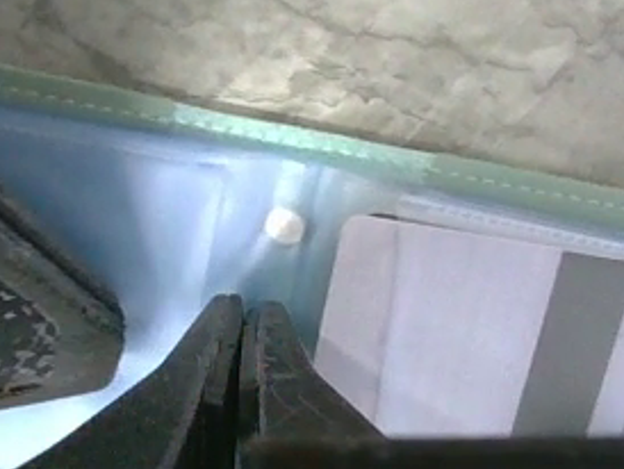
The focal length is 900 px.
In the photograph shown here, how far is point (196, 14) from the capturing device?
140mm

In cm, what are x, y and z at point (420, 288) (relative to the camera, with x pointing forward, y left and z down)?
(15.2, -1.8, 0.9)

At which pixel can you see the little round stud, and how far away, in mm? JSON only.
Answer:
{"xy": [281, 224], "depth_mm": 149}

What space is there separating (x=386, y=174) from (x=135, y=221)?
4.2cm

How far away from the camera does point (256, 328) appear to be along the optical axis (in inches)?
5.09

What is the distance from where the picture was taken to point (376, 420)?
15.7 cm

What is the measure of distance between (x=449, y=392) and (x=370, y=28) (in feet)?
0.208

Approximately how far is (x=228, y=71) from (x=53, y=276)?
0.044 meters

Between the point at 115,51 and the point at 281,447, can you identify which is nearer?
the point at 281,447

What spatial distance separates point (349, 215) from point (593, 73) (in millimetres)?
46

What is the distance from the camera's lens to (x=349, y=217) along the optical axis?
0.150m

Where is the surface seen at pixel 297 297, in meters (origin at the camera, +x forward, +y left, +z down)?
(0.154, 0.003, 0.011)

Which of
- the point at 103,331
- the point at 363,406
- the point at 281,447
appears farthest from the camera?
the point at 363,406

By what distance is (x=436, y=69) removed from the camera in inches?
5.74

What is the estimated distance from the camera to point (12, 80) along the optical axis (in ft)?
0.457

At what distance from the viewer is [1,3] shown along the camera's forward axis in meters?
0.137

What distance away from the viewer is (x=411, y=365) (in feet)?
0.510
